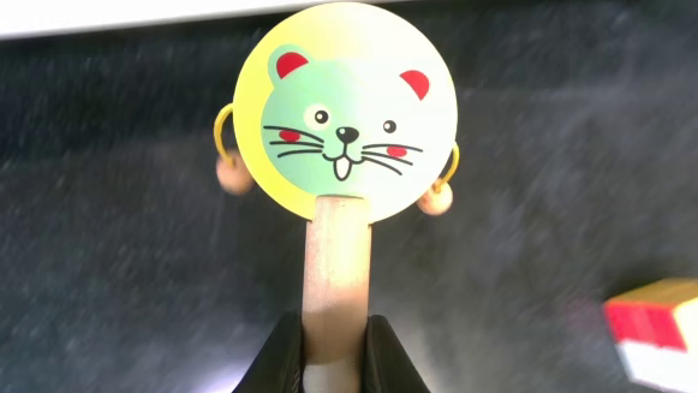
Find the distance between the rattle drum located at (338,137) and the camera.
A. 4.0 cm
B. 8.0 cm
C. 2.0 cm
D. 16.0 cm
B
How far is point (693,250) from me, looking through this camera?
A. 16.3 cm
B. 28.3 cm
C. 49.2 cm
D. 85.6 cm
B
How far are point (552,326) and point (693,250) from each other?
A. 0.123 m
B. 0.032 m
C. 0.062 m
A
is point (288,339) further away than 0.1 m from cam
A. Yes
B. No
B
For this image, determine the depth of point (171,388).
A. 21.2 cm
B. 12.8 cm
A
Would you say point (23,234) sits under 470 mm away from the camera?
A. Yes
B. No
A
